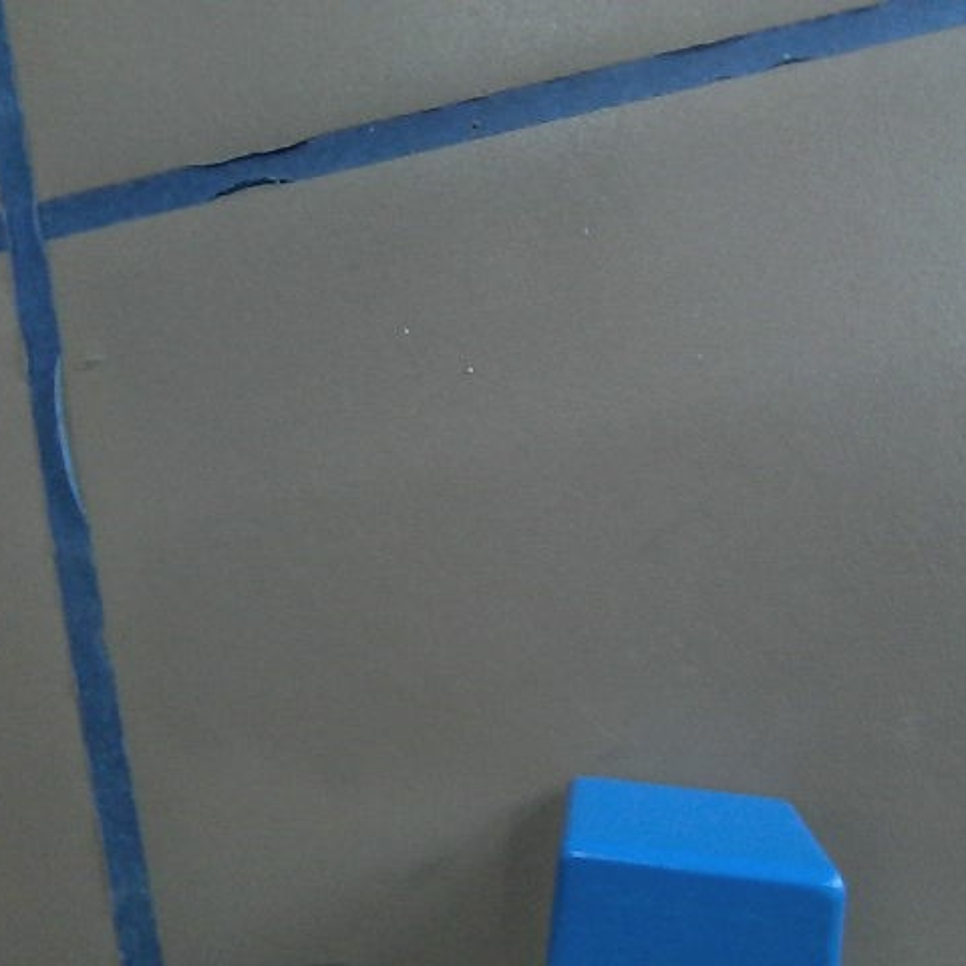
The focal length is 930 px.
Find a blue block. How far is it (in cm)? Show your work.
Position in the image: (677, 876)
Opposite edges: (560, 872), (838, 872)
Size in the image = 838 - 560 = 278 px
Real size ≈ 4.9 cm
Depth = focal length · real size / size in the image = 930 · 4.9 / 278 = 16.4 cm
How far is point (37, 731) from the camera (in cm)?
22.0
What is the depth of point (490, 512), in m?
0.217
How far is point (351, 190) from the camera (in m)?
0.224
